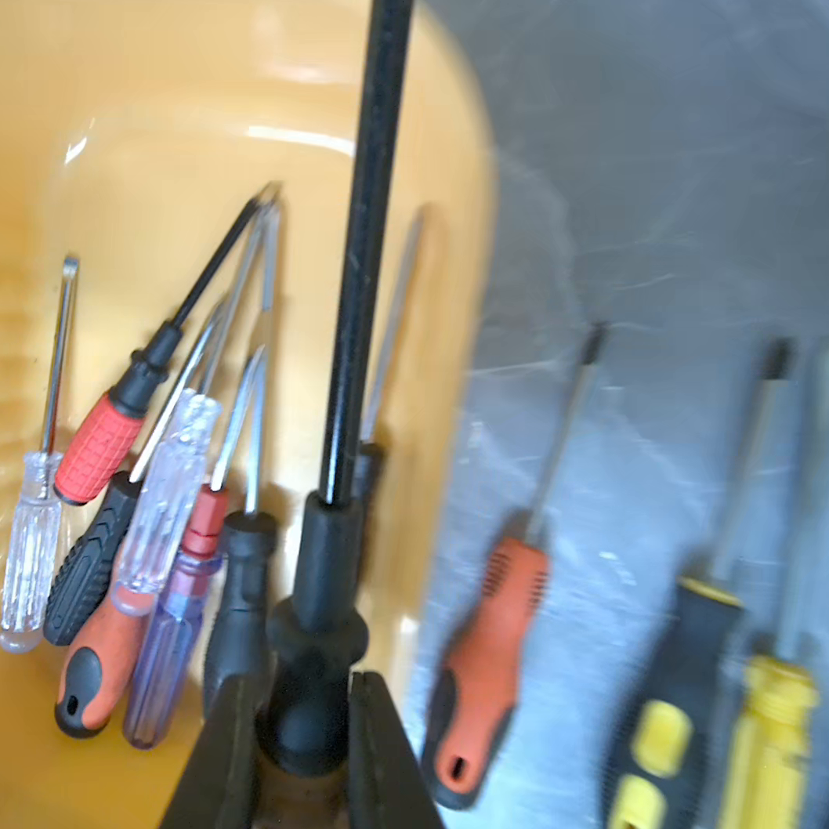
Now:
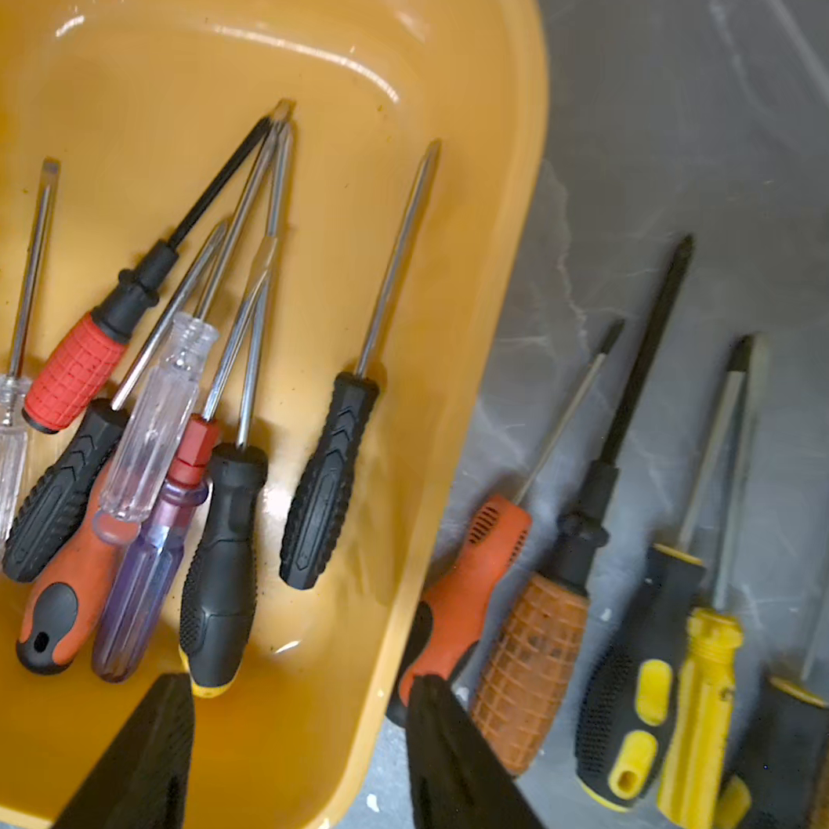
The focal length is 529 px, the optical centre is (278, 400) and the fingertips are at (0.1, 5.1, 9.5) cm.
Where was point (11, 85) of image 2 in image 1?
[34, 197]
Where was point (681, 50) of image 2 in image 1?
[680, 32]
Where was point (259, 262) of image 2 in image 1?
[257, 335]
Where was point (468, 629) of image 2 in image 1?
[499, 691]
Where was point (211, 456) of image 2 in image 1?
[223, 525]
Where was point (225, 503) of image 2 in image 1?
[237, 573]
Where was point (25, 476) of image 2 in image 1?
[59, 546]
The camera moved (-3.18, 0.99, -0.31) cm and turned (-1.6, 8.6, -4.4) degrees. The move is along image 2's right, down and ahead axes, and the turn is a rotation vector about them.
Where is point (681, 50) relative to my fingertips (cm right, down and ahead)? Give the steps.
Same point in image 1: (680, 32)
Lens distortion: small
Without the rotation = (680, 32) rotated by (1.6, -8.6, 4.4) degrees = (597, 74)
Disparity in x = 597 - 681 = -84 px
Pixels from centre = 597 - 278 = 319 px
Depth = (focal length * move right - pixels from centre * move ahead) / disparity = (529 * (-3.18) - 319 * (-0.31)) / (-84) = (-1682.22 - (-98.89)) / (-84) = -1583.33 / (-84) = 18.8 cm
Right of the camera: about 14.3 cm
Down from the camera: about -11.7 cm
Offset = (right, down, depth) - fingertips = (14.3, -11.7, 18.8) - (0.1, 5.1, 9.5) = (14.2, -16.8, 9.3) cm
Between the fingers? no
